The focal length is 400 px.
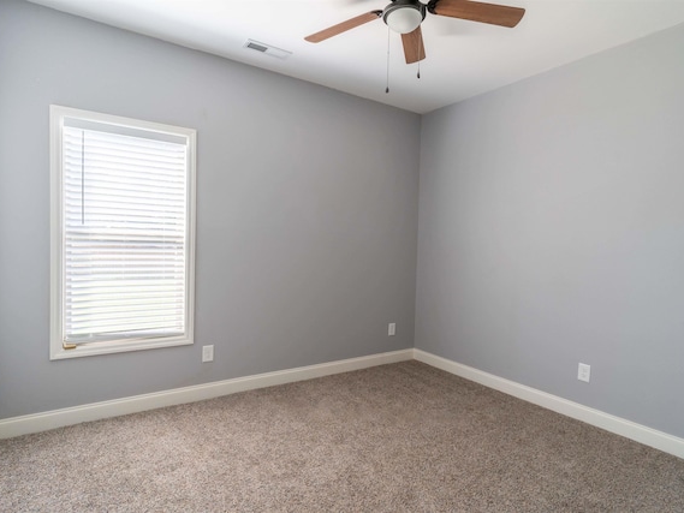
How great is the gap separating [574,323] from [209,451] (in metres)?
2.67

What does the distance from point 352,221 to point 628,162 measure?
2200 millimetres

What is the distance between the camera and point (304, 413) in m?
2.89

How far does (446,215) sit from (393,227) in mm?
545

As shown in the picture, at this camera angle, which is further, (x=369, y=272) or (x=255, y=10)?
(x=369, y=272)

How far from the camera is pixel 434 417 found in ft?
9.39

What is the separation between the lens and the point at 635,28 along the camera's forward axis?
2481 millimetres

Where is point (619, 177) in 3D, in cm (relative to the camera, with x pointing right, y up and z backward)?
(191, 55, -271)

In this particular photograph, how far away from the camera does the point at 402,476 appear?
2130 millimetres

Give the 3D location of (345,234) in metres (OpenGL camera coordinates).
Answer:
(0.04, 0.21, -3.81)

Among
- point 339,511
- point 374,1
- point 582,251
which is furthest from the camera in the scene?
point 582,251

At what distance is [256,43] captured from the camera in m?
2.85

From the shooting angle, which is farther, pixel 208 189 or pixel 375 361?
pixel 375 361

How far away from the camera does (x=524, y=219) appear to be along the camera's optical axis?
3.31 metres

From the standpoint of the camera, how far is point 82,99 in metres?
2.59

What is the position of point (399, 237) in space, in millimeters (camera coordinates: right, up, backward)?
(612, 203, -4183)

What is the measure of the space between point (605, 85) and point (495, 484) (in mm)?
2711

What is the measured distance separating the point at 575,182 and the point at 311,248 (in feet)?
7.14

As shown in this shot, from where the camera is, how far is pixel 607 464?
2.29 meters

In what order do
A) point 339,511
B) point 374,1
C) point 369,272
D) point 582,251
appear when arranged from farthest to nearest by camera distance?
point 369,272 > point 582,251 > point 374,1 > point 339,511

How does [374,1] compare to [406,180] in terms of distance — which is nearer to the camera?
[374,1]

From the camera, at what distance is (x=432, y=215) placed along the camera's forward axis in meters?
4.15

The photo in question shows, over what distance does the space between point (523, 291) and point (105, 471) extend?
3.13 meters
